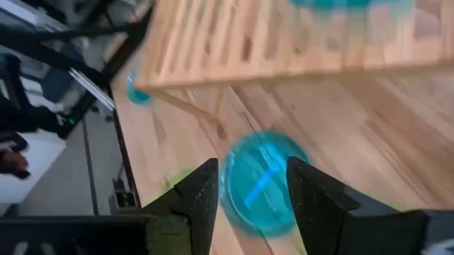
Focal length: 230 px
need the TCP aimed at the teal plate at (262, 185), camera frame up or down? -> Direction: down.
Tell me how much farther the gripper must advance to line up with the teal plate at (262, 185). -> Around 207 mm to go.
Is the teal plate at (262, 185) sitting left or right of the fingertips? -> That's right.
